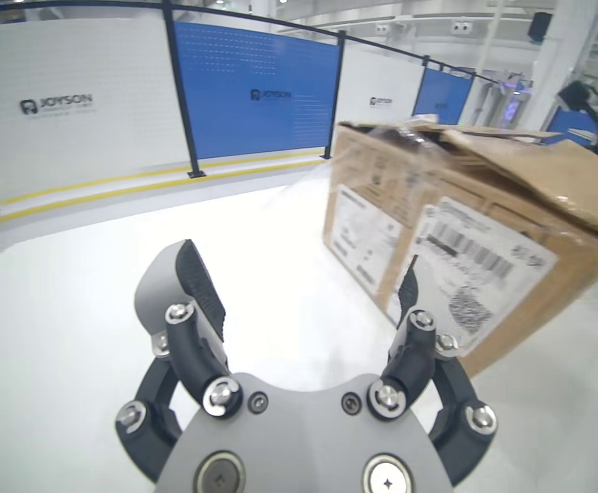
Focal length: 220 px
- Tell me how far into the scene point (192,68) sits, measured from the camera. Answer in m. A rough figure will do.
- Around 1.55m.
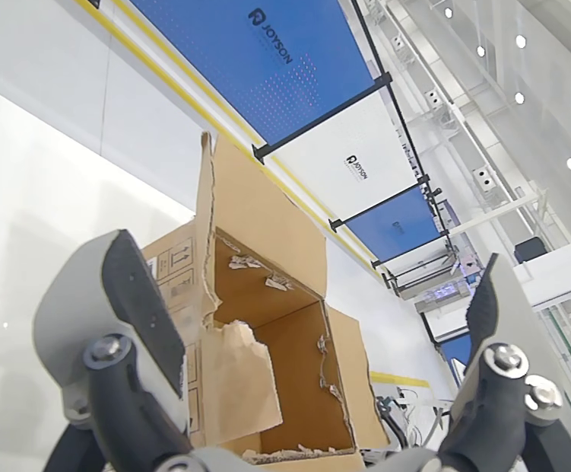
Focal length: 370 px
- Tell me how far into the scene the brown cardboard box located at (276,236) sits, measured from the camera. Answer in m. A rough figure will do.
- Around 0.52m.
